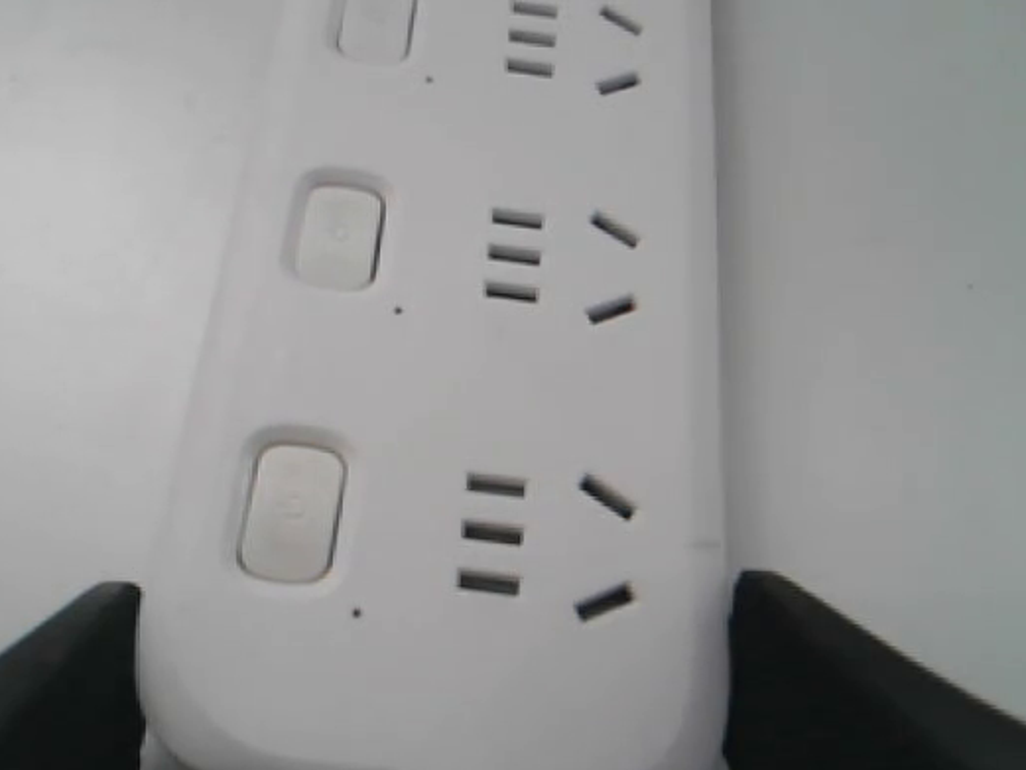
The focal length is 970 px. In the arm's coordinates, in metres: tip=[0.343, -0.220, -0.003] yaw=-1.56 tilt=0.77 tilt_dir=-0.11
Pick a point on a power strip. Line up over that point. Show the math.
Power strip: at (449, 392)
Going straight down, the gripper lands at: (439, 686)
Error right in the image ~ 0.000 m
Error up in the image ~ 0.036 m
Image right, in the arm's axes = (cos(yaw), sin(yaw)) = (cos(-1.56), sin(-1.56)) = (0.011, -1.000)
Image up, in the arm's axes = (-sin(yaw), cos(yaw)) = (1.000, 0.011)
Move = error right * image right + error up * image up = 0.000 * (0.011, -1.000) + 0.036 * (1.000, 0.011) = (0.036, 0.000) m
Target = tip + move = (0.343, -0.220) + (0.036, 0.000) = (0.379, -0.220) m
Length of the move = sqrt(0.036**2 + 0.000**2) = 0.036 m
Lined up before moving (within 0.02 m)? 0.036 >= 0.02, so no
